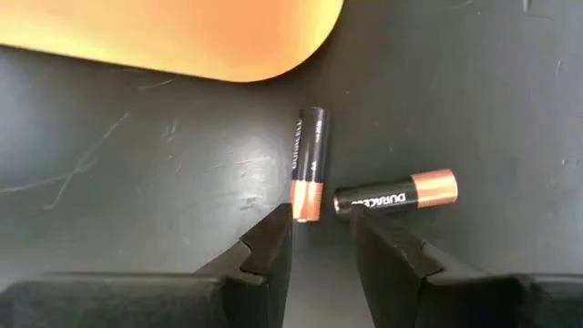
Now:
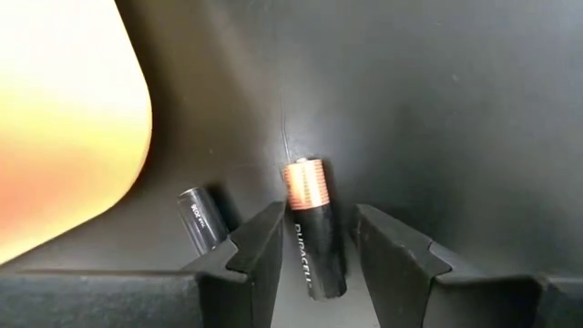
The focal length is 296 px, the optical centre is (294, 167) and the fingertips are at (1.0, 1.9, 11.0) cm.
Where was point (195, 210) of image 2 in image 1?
[318, 125]
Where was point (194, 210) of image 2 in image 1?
[317, 125]
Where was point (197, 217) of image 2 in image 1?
[316, 132]
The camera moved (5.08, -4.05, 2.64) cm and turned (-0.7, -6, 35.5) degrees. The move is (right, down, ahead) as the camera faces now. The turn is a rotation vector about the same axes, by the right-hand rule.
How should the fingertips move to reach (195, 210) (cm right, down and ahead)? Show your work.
Match in image 1: (318, 125)
Lens distortion: small
Corrected for the turn = (318, 125) rotated by (0.7, 6, -35.5) degrees = (317, 106)
Shift in x = 317 - 195 = 122 px
Pixels from centre = 317 - 294 = 23 px
Depth = (focal length * move right - pixels from centre * move ahead) / shift = (296 * 5.08 - 23 * 2.64) / 122 = (1503.68 - 60.72) / 122 = 1442.96 / 122 = 11.8 cm
Right of the camera = (x - centre x) * depth / focal length = (195 - 294) * 11.8 / 296 = -3.9 cm
Down from the camera = (y - centre y) * depth / focal length = (210 - 167) * 11.8 / 296 = 1.7 cm
From the fingertips = (right, down, depth) - fingertips = (-3.9, 1.7, 11.8) - (1.0, 1.9, 11.0) = (-4.9, -0.2, 0.8) cm
Between the fingers? maybe
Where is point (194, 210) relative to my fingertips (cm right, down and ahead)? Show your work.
Match in image 1: (317, 125)
Lens distortion: small
Corrected for the turn = (317, 125) rotated by (0.7, 6, -35.5) degrees = (316, 106)
Shift in x = 316 - 194 = 122 px
Pixels from centre = 316 - 294 = 22 px
Depth = (focal length * move right - pixels from centre * move ahead) / shift = (296 * 5.08 - 22 * 2.64) / 122 = (1503.68 - 58.08) / 122 = 1445.6 / 122 = 11.8 cm
Right of the camera = (x - centre x) * depth / focal length = (194 - 294) * 11.8 / 296 = -4.0 cm
Down from the camera = (y - centre y) * depth / focal length = (210 - 167) * 11.8 / 296 = 1.7 cm
From the fingertips = (right, down, depth) - fingertips = (-4.0, 1.7, 11.8) - (1.0, 1.9, 11.0) = (-5.0, -0.2, 0.8) cm
Between the fingers? no
